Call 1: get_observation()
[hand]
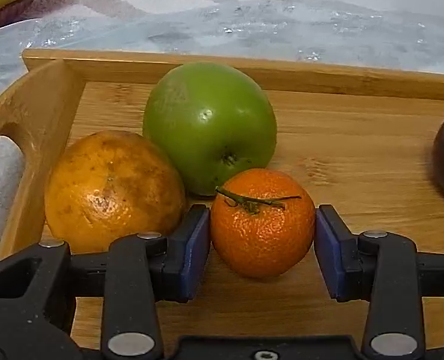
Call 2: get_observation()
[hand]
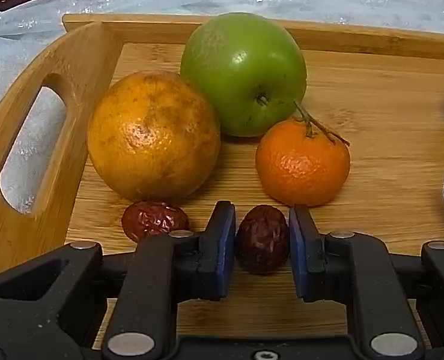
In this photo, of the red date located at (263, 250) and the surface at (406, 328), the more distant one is the red date located at (263, 250).
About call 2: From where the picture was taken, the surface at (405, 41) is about 288 millimeters away.
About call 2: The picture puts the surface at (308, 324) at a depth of 156 millimeters.
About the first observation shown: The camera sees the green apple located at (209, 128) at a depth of 181 millimeters.
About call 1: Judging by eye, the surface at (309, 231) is 149 millimeters from the camera.
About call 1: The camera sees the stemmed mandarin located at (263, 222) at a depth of 145 millimeters.
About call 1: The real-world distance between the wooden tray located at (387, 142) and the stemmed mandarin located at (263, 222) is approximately 147 millimeters.
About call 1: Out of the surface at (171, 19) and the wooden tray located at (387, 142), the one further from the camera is the surface at (171, 19).
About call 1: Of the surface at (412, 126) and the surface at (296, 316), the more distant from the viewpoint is the surface at (412, 126).
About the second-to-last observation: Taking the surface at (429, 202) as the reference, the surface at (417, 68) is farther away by 147 millimeters.
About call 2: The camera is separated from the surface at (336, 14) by 375 millimeters.
